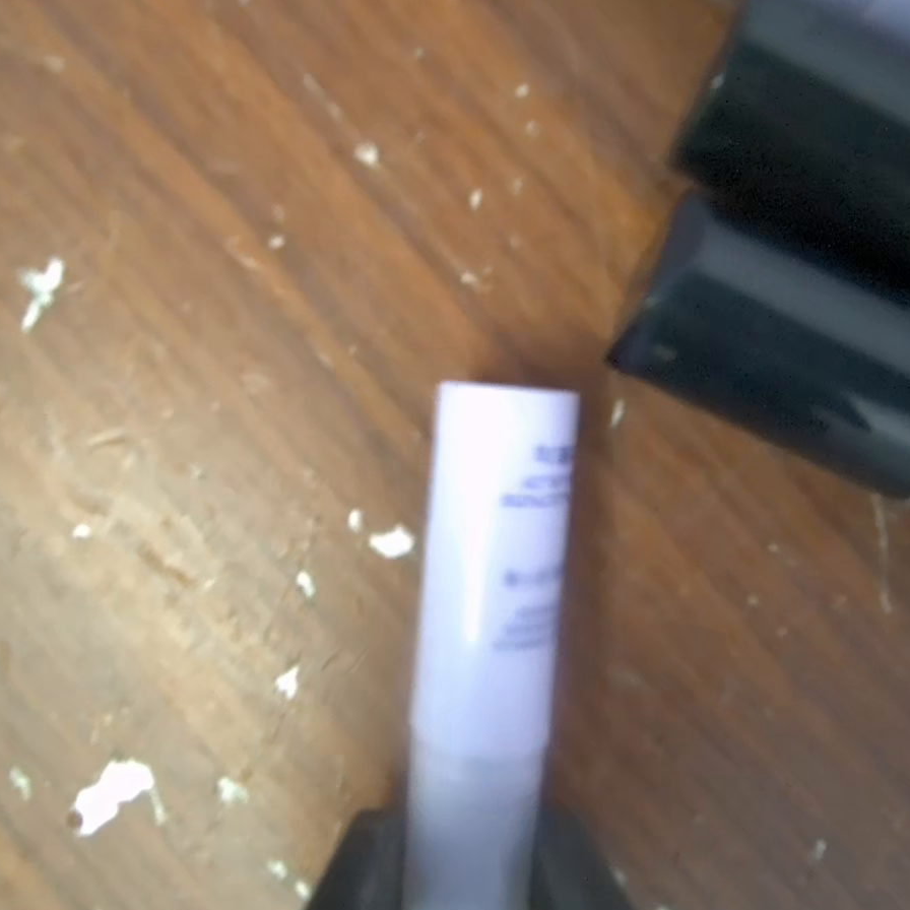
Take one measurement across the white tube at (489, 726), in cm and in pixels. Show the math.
Physical size: about 1.8 cm
Edge pixels: (411, 720), (549, 731)
Size in the image = sqrt((549 - 411)^2 + (731 - 720)^2) = 138 px
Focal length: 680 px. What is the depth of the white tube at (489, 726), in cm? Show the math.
Distance = focal length * physical size / size in the image = 680 * 1.8 / 138 = 8.9 cm
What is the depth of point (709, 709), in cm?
9.8
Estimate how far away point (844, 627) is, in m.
0.097
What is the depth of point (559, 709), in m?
0.099
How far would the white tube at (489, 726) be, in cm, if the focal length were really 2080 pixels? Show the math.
Distance = focal length * physical size / size in the image = 2080 * 1.8 / 138 = 27.1 cm
